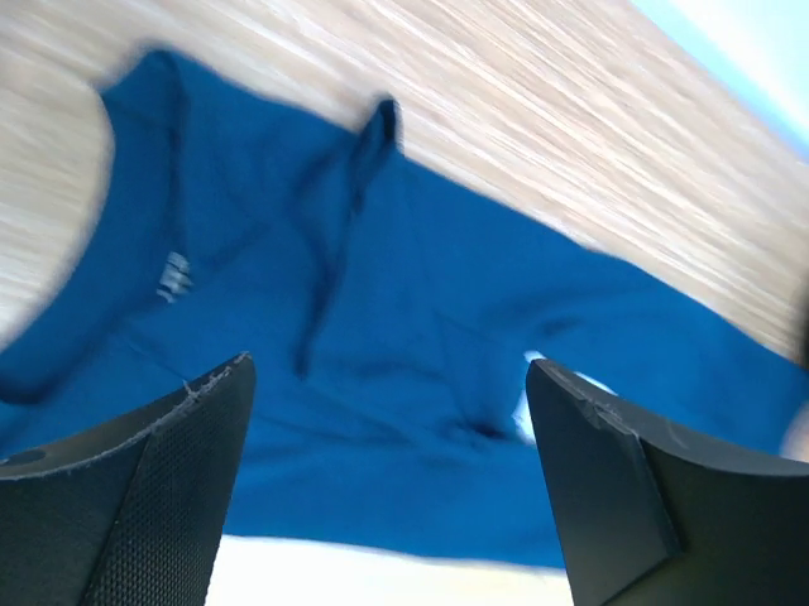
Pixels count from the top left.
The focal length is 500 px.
Question: How far forward along the gripper's axis does the blue cloth @ (388,296) sit relative to the gripper's fingertips?
1: 166 millimetres 2: 100 millimetres
Answer: 2: 100 millimetres

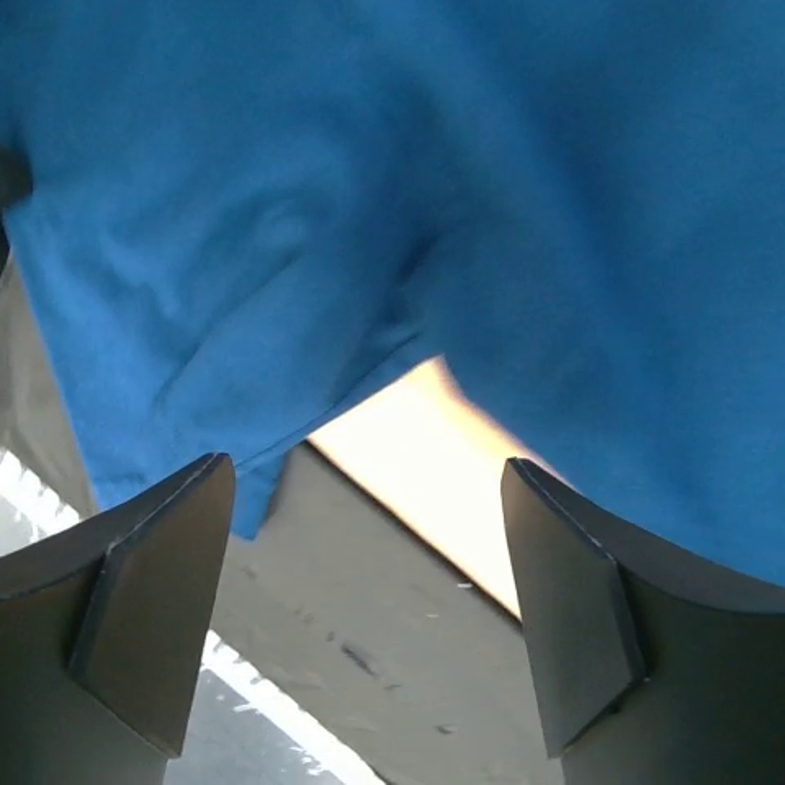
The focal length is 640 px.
Question: How far forward along the gripper's axis does the blue cloth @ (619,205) sit relative to the gripper's fingertips?
1: 102 millimetres 2: 48 millimetres
Answer: 2: 48 millimetres

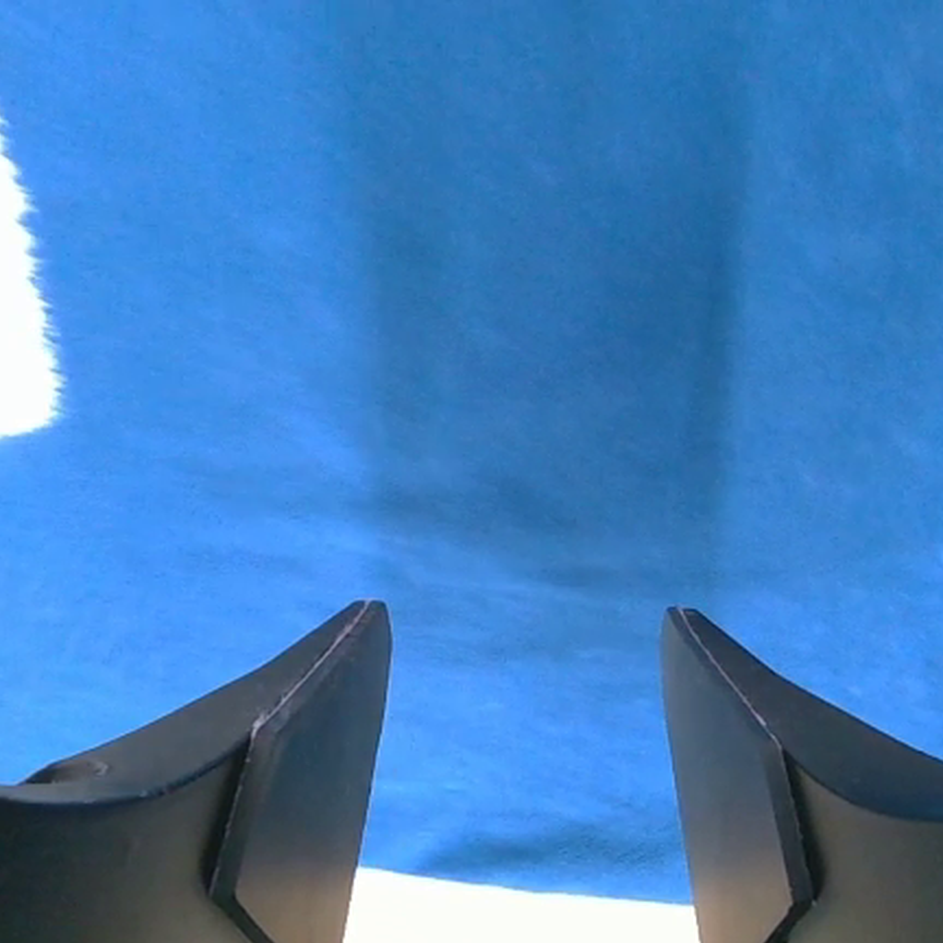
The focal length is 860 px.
Question: How far forward along the gripper's axis does the blue cloth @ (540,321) sit relative to the gripper's fingertips?
1: 76 millimetres 2: 12 millimetres 3: 22 millimetres 4: 41 millimetres
Answer: 4: 41 millimetres

